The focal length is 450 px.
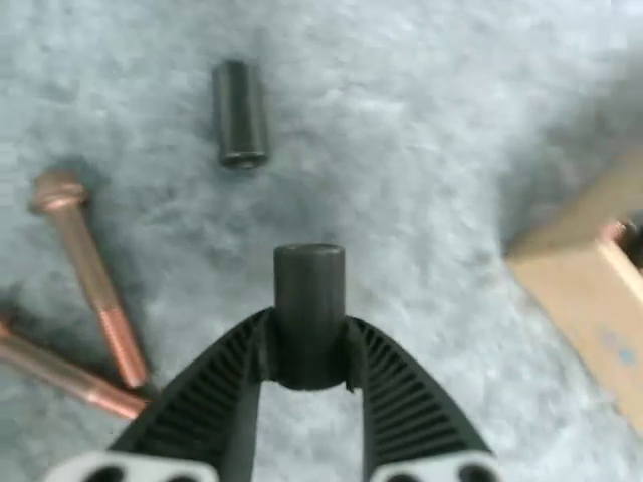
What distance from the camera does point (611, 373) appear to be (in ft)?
0.539

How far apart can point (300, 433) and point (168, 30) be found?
0.509 feet

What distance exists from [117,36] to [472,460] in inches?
7.02

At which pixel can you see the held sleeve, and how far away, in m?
(309, 301), 0.113 m

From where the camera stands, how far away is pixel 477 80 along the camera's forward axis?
0.616 ft

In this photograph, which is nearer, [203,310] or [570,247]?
[570,247]

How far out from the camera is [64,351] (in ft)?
0.495

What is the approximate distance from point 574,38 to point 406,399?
184 mm

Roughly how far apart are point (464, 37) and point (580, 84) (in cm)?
5.5

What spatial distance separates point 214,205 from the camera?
16.5 cm

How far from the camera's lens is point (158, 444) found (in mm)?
78

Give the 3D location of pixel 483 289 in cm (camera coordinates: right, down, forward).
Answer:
(5.8, 1.9, 17.4)

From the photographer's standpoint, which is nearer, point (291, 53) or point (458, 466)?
point (458, 466)

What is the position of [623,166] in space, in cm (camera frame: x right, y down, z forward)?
(11.2, -2.9, 17.6)

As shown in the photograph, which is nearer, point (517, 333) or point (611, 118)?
point (517, 333)

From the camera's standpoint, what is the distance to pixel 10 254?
0.153m

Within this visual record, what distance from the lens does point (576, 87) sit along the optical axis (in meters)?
0.195

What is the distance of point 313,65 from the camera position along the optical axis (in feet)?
0.584
